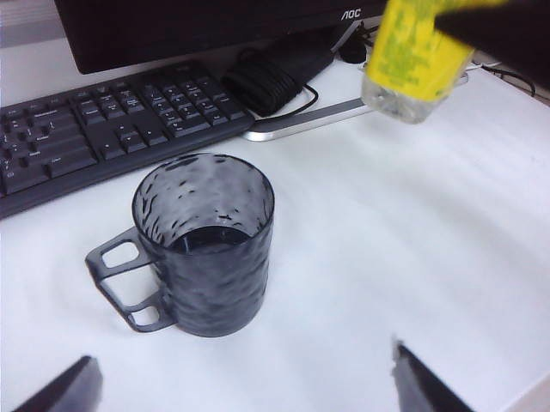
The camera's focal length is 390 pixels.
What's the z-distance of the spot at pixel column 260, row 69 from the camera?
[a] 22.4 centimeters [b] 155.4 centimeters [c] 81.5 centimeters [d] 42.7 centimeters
[d] 42.7 centimeters
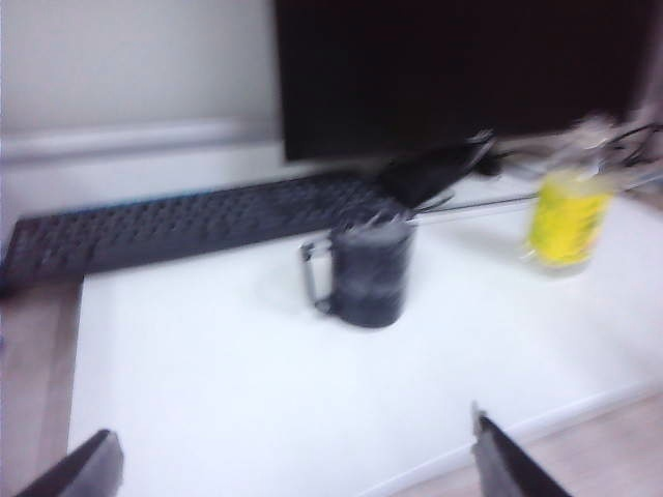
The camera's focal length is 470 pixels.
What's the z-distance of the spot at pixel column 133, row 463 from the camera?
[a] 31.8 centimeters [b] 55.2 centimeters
[a] 31.8 centimeters
